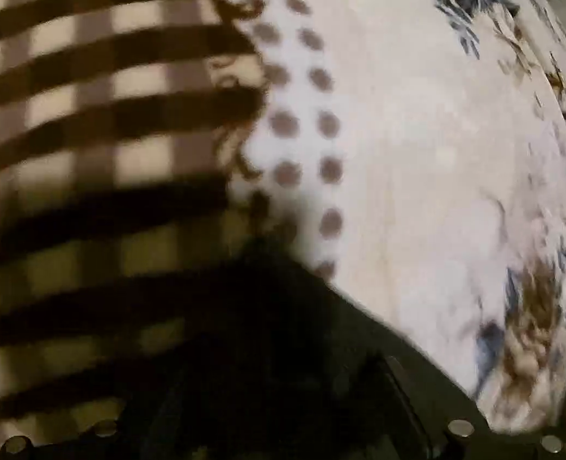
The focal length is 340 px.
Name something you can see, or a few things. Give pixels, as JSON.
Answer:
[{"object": "floral blanket", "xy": [415, 148]}]

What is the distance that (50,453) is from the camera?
5.5cm

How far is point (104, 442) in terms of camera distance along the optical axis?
63mm

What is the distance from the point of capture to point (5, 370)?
75mm

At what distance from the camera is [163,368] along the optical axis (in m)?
0.100

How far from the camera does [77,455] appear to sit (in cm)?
5.7
